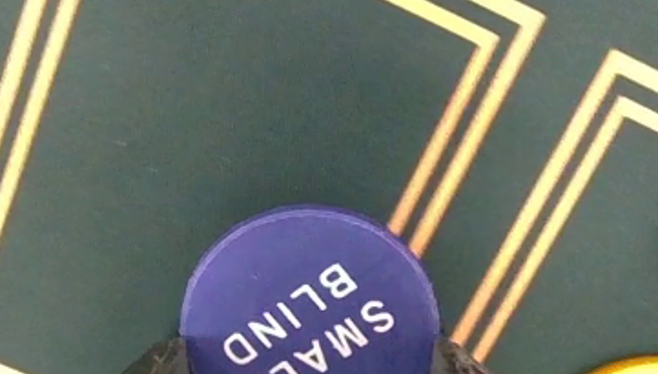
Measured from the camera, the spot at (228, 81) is 13.6 cm away.
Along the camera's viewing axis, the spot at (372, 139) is 13.8 cm out.
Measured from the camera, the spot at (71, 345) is 14.8 cm away.
